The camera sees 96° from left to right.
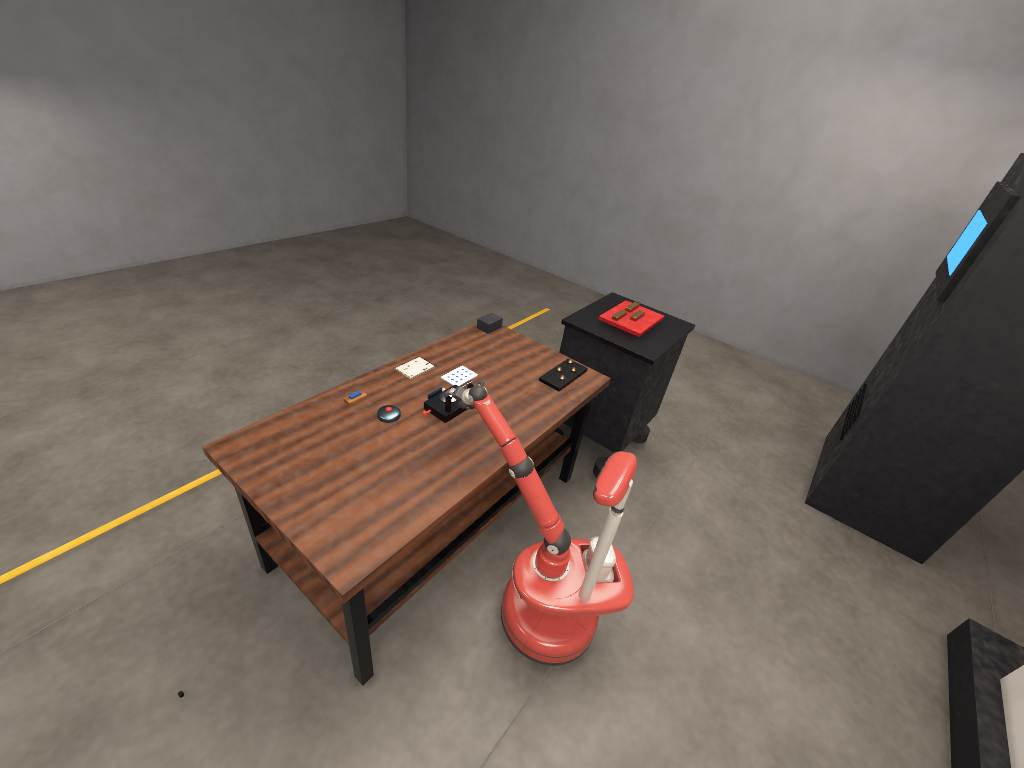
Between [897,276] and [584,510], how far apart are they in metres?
3.519

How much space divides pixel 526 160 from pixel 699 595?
519.8cm

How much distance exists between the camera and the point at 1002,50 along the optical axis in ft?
10.387

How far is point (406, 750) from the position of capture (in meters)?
1.837

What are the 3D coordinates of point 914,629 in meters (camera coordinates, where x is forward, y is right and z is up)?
(2.538, 2.222, -1.355)

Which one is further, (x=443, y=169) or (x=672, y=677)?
(x=443, y=169)

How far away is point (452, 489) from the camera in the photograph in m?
1.859

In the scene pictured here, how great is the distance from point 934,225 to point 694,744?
166.86 inches

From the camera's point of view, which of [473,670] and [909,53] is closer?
[473,670]

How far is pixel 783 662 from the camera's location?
2.303m

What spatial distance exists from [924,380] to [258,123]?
6.571 m

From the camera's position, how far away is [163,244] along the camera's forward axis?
506.8 centimetres

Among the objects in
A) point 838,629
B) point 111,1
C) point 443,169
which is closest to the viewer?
point 838,629

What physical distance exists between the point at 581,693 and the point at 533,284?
4606 millimetres

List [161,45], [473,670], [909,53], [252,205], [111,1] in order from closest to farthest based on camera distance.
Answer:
1. [473,670]
2. [909,53]
3. [111,1]
4. [161,45]
5. [252,205]

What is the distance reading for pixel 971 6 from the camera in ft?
10.415

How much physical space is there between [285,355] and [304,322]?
59.4 centimetres

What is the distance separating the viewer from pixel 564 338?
9.488ft

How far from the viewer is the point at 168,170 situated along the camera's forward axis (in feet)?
15.800

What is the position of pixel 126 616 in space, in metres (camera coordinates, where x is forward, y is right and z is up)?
(2.115, -1.774, -1.070)

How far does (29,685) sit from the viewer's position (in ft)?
6.112

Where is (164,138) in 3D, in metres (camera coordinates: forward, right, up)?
(4.676, -3.534, 2.497)

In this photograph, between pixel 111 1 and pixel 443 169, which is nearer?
pixel 111 1
